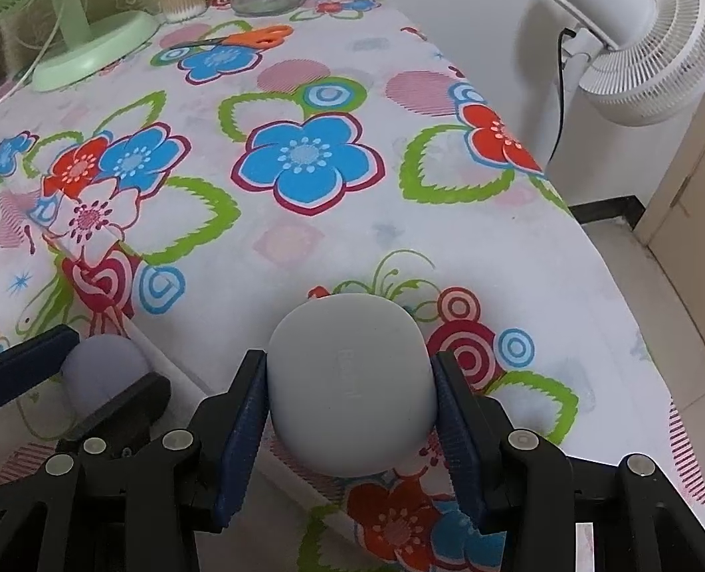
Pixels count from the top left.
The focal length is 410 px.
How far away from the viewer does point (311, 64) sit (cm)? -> 27.6 centimetres
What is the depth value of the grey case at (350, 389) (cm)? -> 10.5 centimetres
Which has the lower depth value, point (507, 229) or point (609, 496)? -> Point (609, 496)
